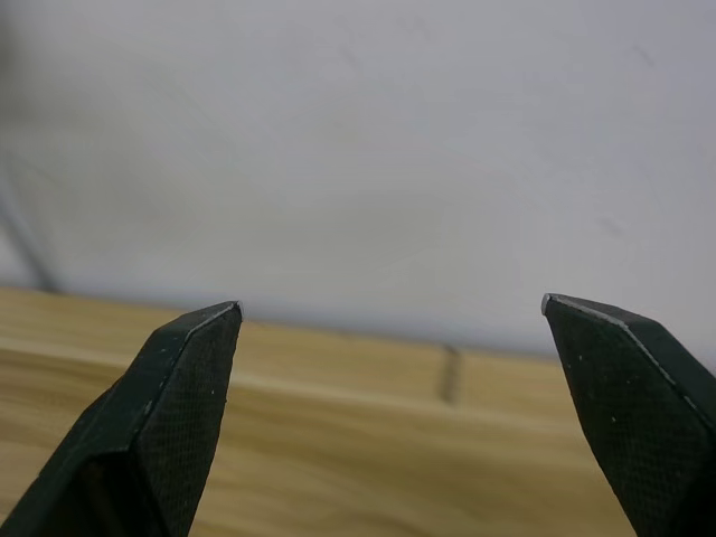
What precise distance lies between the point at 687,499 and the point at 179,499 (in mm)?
74

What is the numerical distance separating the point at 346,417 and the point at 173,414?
0.210m

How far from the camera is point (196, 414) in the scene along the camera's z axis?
0.074 metres

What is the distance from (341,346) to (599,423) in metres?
0.234

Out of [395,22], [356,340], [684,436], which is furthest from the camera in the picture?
[356,340]

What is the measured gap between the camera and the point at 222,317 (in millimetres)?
91

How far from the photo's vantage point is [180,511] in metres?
0.068

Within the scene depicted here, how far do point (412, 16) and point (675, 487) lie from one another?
0.248m

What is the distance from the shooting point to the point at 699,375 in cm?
6.4

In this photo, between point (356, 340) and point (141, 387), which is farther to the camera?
point (356, 340)

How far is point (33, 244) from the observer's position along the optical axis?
0.374 m

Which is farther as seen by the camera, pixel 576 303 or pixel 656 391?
pixel 576 303

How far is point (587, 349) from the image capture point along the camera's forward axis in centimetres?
8.4

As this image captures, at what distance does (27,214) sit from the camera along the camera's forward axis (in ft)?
1.160

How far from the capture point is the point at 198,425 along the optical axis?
2.96 inches

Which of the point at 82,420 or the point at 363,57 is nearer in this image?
the point at 82,420

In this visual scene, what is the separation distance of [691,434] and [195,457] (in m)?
0.075

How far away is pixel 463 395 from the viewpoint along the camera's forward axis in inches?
11.03

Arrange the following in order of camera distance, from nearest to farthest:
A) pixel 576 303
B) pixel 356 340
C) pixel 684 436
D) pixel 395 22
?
pixel 684 436
pixel 576 303
pixel 395 22
pixel 356 340

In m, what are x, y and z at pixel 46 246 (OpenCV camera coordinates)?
(-0.273, -0.022, 0.375)

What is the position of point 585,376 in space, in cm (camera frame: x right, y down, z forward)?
(4.4, 2.0, 8.4)

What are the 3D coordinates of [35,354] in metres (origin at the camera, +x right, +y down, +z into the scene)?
(-0.212, 0.054, 0.281)
